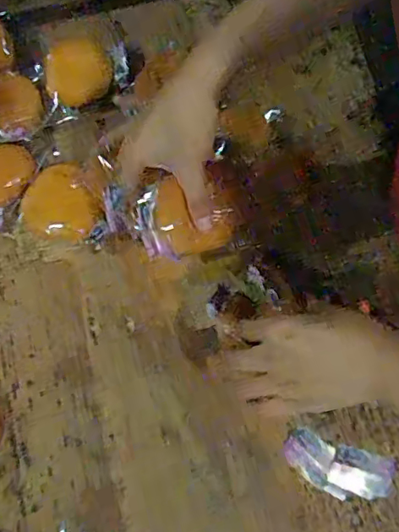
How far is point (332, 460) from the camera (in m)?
0.509
